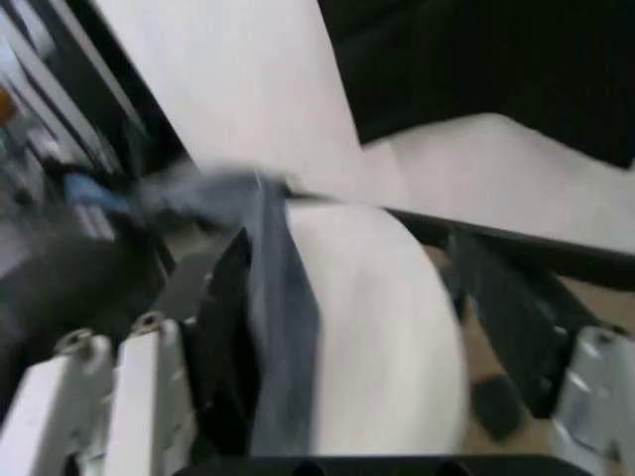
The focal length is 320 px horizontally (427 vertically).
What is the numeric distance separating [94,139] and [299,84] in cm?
97.3

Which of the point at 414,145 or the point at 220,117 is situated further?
the point at 220,117

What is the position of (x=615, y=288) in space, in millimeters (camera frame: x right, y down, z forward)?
(396, 48, 414)

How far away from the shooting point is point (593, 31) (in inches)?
9.81

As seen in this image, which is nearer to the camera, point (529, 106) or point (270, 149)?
point (529, 106)

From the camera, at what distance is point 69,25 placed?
3.400 ft

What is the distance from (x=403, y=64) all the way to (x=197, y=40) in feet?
1.345

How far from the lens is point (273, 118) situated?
0.618 metres

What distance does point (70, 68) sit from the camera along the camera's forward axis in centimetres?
105.9

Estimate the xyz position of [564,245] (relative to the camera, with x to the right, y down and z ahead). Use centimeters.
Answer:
(34.1, 0.6, 43.0)

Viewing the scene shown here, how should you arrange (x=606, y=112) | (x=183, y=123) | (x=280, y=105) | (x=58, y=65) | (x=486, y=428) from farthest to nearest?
(x=58, y=65), (x=183, y=123), (x=280, y=105), (x=486, y=428), (x=606, y=112)

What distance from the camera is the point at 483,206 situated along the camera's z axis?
0.468 metres

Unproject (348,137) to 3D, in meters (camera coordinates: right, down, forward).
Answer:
(0.060, -0.128, 0.537)

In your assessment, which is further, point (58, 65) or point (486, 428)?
point (58, 65)

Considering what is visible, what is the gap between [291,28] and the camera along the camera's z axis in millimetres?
470

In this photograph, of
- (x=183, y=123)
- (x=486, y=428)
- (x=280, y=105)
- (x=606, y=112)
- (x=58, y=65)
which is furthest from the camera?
(x=58, y=65)

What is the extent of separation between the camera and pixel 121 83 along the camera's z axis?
3.780 ft

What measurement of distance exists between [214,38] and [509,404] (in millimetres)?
624

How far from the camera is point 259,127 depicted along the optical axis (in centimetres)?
66.0

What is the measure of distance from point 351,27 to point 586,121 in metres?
0.241

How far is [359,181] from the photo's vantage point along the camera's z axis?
0.589m

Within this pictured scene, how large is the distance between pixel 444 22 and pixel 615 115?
164 mm

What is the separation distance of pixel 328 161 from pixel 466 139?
25.1 cm
